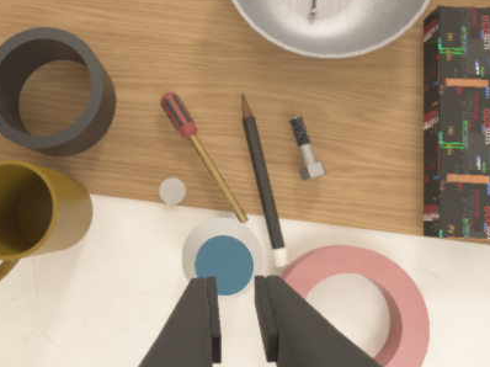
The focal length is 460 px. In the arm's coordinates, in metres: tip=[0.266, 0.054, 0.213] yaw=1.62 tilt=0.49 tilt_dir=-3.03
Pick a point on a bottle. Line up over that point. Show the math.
Bottle: at (223, 256)
Where the gripper would land: (223, 255)
Error right in the picture ≈ 0.000 m
Error up in the picture ≈ -0.001 m
Picture right, in the arm's axes = (cos(yaw), sin(yaw)) = (cos(1.62), sin(1.62)) = (-0.049, 0.999)
Picture up, in the arm's axes = (-sin(yaw), cos(yaw)) = (-0.999, -0.049)
Move = error right × picture right + error up × picture up = 0.000 × (-0.049, 0.999) + (-0.001) × (-0.999, -0.049) = (0.001, 0.000) m
New position = tip + move = (0.266, 0.054) + (0.001, 0.000) = (0.267, 0.054) m
Length of the move = √(0.001² + 0.000²) = 0.001 m
Lined up already (within 0.02 m)? 0.001 < 0.02, so yes
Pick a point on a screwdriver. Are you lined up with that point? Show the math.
Screwdriver: at (190, 133)
Where the gripper would land: (223, 255)
Error right in the picture ≈ -0.021 m
Error up in the picture ≈ 0.088 m
Picture right, in the arm's axes = (cos(yaw), sin(yaw)) = (cos(1.62), sin(1.62)) = (-0.049, 0.999)
Picture up, in the arm's axes = (-sin(yaw), cos(yaw)) = (-0.999, -0.049)
Move = error right × picture right + error up × picture up = -0.021 × (-0.049, 0.999) + 0.088 × (-0.999, -0.049) = (-0.087, -0.025) m
New position = tip + move = (0.266, 0.054) + (-0.087, -0.025) = (0.179, 0.029) m
Length of the move = √((-0.087)² + (-0.025)²) = 0.091 m
Lined up (within 0.02 m)? 0.091 ≥ 0.02, so no
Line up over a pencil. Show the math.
Pencil: at (264, 186)
Where the gripper would land: (223, 255)
Error right in the picture ≈ 0.038 m
Error up in the picture ≈ 0.044 m
Picture right, in the arm's axes = (cos(yaw), sin(yaw)) = (cos(1.62), sin(1.62)) = (-0.049, 0.999)
Picture up, in the arm's axes = (-sin(yaw), cos(yaw)) = (-0.999, -0.049)
Move = error right × picture right + error up × picture up = 0.038 × (-0.049, 0.999) + 0.044 × (-0.999, -0.049) = (-0.046, 0.036) m
New position = tip + move = (0.266, 0.054) + (-0.046, 0.036) = (0.220, 0.090) m
Length of the move = √((-0.046)² + 0.036²) = 0.058 m
Lined up already (within 0.02 m)? 0.058 ≥ 0.02, so no
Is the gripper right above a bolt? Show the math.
Bolt: at (307, 152)
Where the gripper would land: (223, 255)
Error right in the picture ≈ 0.073 m
Error up in the picture ≈ 0.070 m
Picture right, in the arm's axes = (cos(yaw), sin(yaw)) = (cos(1.62), sin(1.62)) = (-0.049, 0.999)
Picture up, in the arm's axes = (-sin(yaw), cos(yaw)) = (-0.999, -0.049)
Move = error right × picture right + error up × picture up = 0.073 × (-0.049, 0.999) + 0.070 × (-0.999, -0.049) = (-0.074, 0.069) m
New position = tip + move = (0.266, 0.054) + (-0.074, 0.069) = (0.192, 0.123) m
Length of the move = √((-0.074)² + 0.069²) = 0.101 m
Lined up (within 0.02 m)? 0.101 ≥ 0.02, so no
